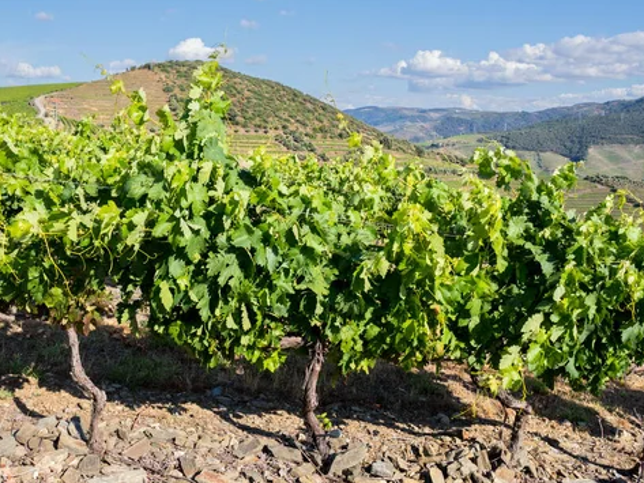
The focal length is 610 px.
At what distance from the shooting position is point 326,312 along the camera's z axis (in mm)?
5242

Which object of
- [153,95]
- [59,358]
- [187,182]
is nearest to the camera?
[187,182]

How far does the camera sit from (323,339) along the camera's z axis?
5505 mm

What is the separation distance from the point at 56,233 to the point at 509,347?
3870 millimetres

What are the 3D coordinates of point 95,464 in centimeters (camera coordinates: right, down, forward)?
(-177, 175, 486)

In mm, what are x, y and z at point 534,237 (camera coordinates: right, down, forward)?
(1915, -37, 5409)

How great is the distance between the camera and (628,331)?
17.7 feet

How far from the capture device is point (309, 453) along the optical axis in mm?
5524

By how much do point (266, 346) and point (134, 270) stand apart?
4.58 feet

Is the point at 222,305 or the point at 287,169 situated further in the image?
the point at 287,169

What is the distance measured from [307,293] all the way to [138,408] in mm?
2396

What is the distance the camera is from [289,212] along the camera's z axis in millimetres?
4947

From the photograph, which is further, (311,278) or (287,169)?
(287,169)

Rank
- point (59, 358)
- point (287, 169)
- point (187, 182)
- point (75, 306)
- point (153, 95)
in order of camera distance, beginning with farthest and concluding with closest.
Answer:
point (153, 95), point (287, 169), point (59, 358), point (75, 306), point (187, 182)

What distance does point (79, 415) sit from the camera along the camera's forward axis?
5867mm

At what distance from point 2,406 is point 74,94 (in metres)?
65.5

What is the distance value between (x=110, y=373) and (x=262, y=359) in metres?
2.06

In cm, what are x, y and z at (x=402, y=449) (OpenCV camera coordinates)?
(77, 199, 581)

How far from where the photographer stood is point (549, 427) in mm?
6979

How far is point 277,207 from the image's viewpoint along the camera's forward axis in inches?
195

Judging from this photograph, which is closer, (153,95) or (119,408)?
(119,408)

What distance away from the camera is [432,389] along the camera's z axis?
7691 millimetres

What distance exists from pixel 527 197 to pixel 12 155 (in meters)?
5.78
